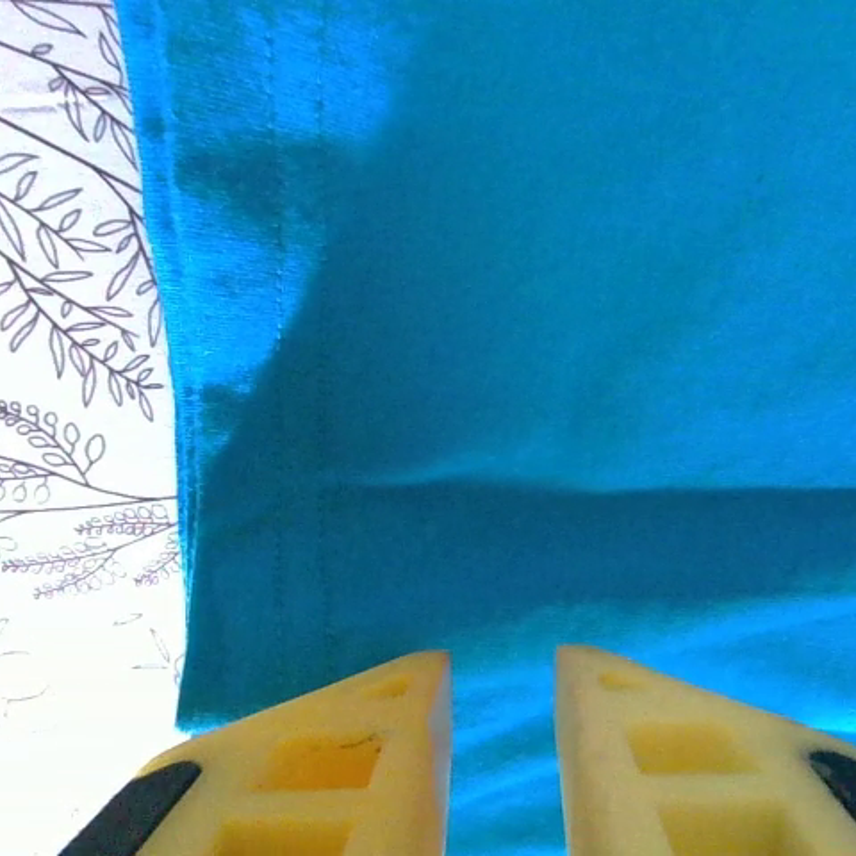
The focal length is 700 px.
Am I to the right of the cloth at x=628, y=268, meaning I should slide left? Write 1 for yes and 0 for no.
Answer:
0
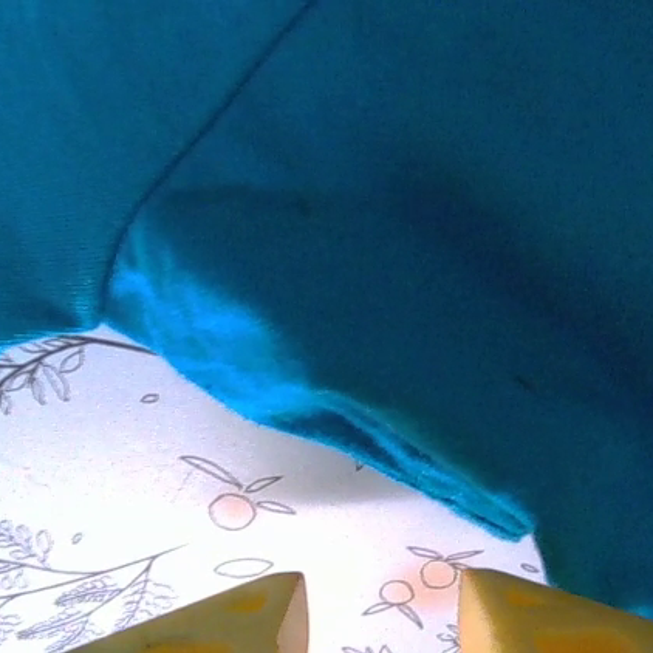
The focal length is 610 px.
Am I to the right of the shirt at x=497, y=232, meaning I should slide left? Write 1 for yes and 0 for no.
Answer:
0
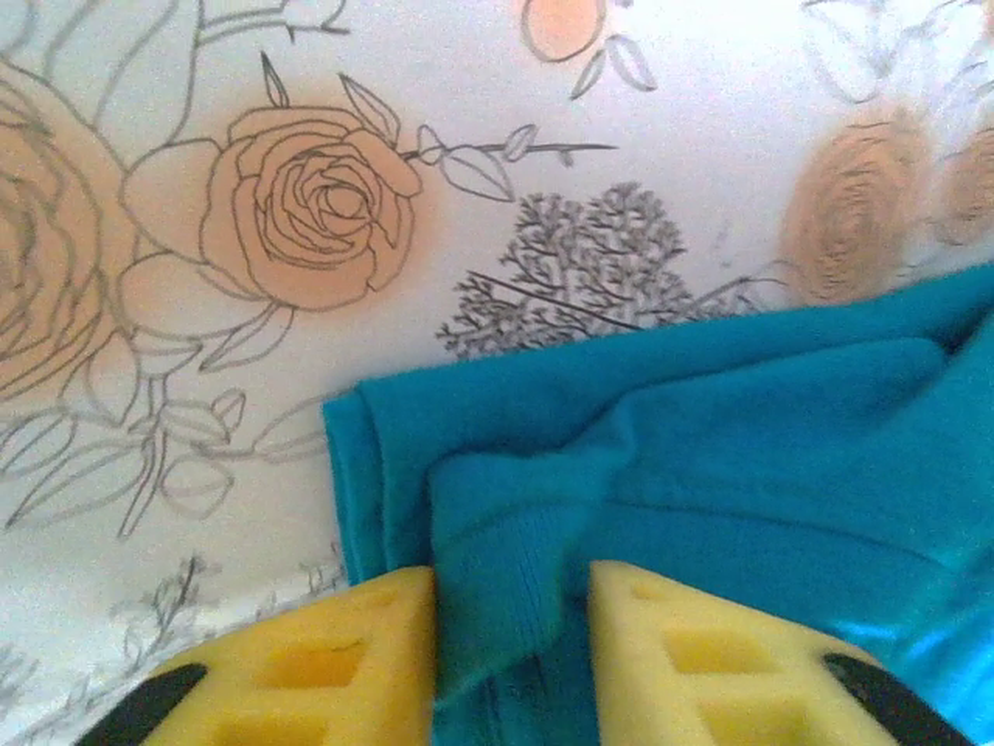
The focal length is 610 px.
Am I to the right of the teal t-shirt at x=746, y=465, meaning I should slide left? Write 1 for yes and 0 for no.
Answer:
0
